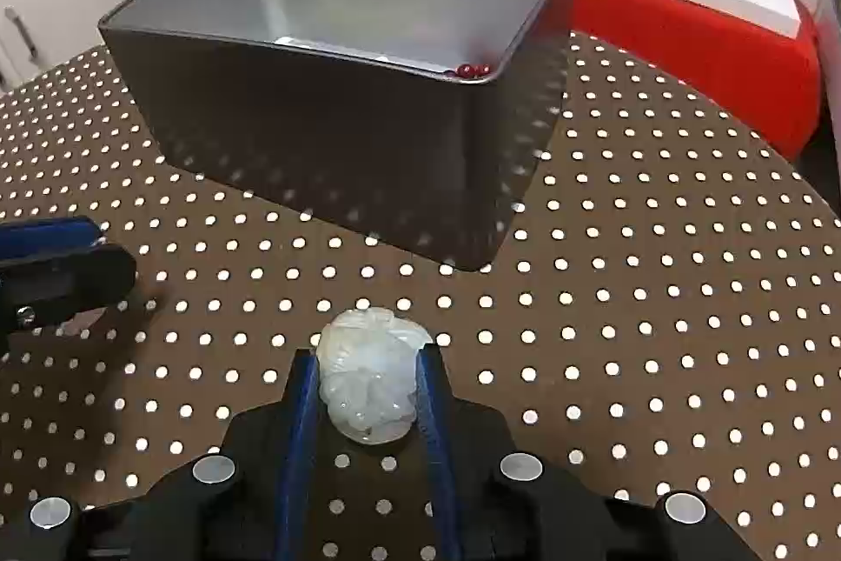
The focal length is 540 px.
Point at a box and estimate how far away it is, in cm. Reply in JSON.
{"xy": [336, 130], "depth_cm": 14.2}
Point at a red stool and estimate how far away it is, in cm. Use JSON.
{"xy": [693, 43], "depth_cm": 93.1}
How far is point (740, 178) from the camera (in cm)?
16.6
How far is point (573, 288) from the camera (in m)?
0.152
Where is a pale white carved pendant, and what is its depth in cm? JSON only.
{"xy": [372, 377], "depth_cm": 11.9}
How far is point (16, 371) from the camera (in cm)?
16.0
